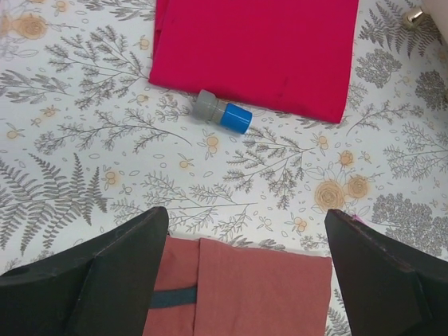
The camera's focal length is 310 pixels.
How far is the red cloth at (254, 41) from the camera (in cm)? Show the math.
Real size ≈ 24.4 cm
Endpoints: (156, 29), (351, 53)
Size in the image = √((351 - 156)² + (53 - 29)²) = 196 px
Depth = focal length · real size / size in the image = 310 · 24.4 / 196 = 38.6 cm
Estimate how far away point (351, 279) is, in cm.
11.5
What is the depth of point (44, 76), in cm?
33.5
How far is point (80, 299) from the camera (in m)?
0.07
